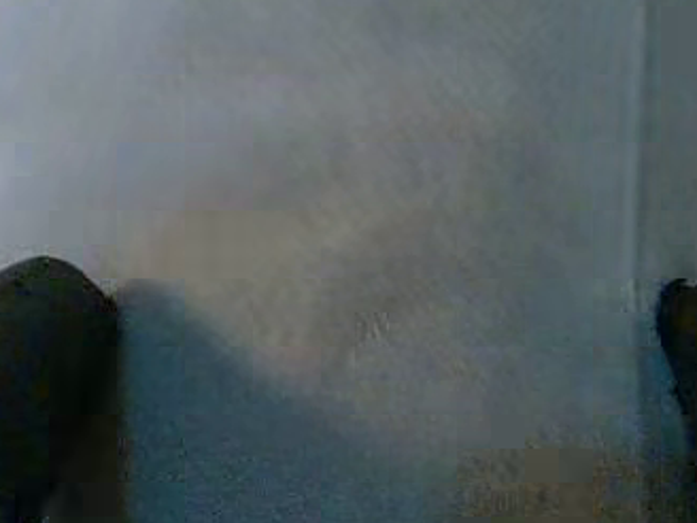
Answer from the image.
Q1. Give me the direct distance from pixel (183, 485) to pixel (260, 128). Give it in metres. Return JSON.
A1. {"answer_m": 0.042}

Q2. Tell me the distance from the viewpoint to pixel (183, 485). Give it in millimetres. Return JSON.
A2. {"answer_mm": 92}

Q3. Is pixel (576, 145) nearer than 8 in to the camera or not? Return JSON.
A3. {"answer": true}

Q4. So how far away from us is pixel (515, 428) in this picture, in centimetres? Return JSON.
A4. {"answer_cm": 9.0}

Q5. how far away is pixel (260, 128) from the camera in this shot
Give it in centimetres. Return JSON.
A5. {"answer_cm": 10.3}

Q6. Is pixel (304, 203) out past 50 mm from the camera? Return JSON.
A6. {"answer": true}

